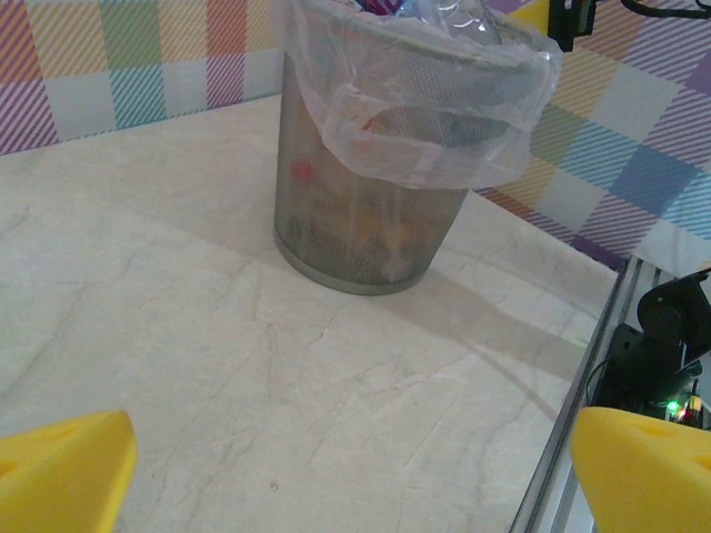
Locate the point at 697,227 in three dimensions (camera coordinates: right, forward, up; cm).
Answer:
(53.5, 66.3, 6.3)

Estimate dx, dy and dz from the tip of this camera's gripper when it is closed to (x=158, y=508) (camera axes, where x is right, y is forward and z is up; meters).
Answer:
(-0.136, 0.214, -0.135)

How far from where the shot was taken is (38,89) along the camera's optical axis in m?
0.562

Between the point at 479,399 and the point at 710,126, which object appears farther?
the point at 710,126

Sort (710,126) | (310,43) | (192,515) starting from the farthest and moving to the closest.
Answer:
1. (710,126)
2. (310,43)
3. (192,515)

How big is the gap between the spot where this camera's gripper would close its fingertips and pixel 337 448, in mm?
300

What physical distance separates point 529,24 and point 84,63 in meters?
0.569

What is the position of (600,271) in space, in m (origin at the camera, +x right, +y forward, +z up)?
(0.390, 0.671, -0.005)

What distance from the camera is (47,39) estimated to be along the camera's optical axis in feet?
1.775

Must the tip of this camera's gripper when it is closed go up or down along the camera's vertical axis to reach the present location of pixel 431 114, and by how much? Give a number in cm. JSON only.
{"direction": "up", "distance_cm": 15.6}

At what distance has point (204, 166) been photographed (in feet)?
2.090

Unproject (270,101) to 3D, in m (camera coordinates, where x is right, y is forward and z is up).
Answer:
(-0.155, 0.856, 0.328)

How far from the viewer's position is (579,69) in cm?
66.4

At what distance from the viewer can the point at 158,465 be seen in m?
0.326

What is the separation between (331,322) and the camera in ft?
1.543

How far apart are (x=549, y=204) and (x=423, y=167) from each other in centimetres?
49.6

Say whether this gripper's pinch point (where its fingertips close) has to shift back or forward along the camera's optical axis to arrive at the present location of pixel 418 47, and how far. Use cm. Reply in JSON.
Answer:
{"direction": "forward", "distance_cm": 21.0}

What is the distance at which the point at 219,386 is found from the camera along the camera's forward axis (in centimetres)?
38.5

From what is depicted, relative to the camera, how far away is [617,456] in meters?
0.080

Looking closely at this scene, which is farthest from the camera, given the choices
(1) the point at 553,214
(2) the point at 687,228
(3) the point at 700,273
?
(1) the point at 553,214

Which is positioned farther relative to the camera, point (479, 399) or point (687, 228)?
point (687, 228)

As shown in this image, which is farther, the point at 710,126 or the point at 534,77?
the point at 710,126

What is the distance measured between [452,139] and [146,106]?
55.3 centimetres

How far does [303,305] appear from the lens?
48.0 centimetres

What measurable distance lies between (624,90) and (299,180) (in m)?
0.529

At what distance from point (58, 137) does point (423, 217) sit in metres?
0.531

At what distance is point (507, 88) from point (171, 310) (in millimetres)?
364
